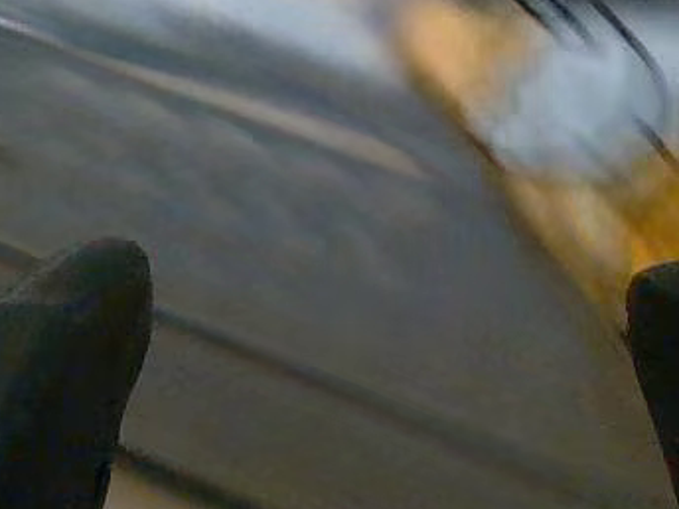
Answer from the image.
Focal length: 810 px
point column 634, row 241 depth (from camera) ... 46 cm
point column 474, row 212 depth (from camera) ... 50 cm
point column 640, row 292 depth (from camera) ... 10 cm
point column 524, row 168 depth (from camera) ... 45 cm
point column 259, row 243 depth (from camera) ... 57 cm
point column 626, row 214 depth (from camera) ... 46 cm
